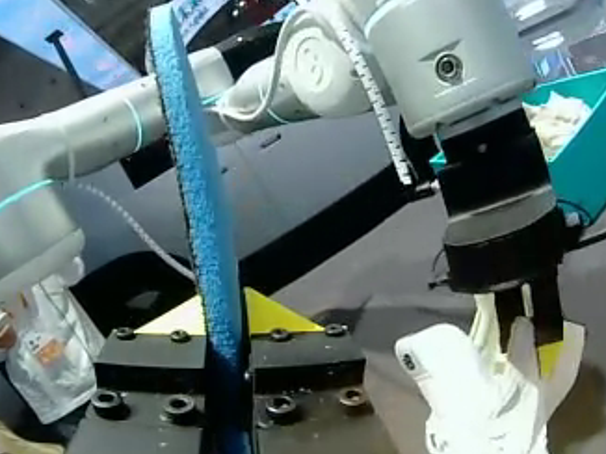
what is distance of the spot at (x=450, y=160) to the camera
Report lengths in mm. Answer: around 226 mm
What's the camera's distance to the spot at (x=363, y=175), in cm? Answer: around 285.1 cm
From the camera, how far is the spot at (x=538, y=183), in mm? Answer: around 192 mm
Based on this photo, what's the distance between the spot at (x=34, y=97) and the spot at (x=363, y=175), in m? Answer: around 5.783 m
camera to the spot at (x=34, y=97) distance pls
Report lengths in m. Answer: around 5.286 m
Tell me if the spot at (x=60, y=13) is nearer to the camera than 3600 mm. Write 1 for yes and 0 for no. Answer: 0
